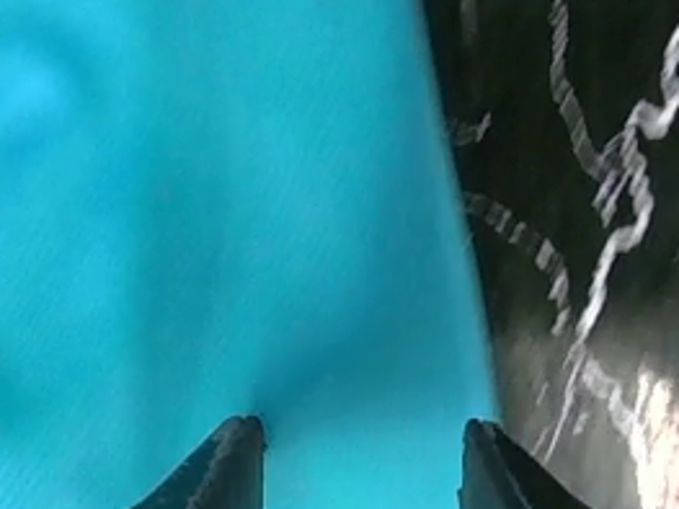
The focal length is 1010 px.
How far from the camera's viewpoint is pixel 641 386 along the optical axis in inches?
6.46

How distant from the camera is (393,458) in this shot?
0.559ft

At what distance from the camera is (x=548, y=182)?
15.6 centimetres

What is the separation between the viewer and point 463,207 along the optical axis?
16.0cm

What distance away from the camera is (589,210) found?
156 mm

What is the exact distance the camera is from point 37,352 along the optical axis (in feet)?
0.562

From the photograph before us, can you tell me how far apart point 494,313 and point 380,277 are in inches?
0.82

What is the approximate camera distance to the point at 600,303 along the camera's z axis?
161 millimetres

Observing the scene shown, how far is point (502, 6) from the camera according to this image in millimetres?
148

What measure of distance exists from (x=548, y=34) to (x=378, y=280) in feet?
0.148

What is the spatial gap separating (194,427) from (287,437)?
0.016 meters

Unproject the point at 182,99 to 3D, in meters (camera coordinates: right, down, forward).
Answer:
(-0.024, -0.023, 0.156)

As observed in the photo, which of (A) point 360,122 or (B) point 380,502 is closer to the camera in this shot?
(A) point 360,122

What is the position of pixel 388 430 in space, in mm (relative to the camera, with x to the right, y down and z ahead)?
(8, 30, 169)

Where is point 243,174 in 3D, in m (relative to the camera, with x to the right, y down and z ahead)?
(-0.015, -0.012, 0.157)

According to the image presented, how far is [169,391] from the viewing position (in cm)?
16.9

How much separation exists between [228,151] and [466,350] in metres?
0.049

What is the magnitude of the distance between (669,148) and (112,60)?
3.34 inches

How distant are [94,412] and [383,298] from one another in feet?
0.176

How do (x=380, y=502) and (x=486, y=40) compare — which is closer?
(x=486, y=40)

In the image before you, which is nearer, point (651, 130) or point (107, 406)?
point (651, 130)
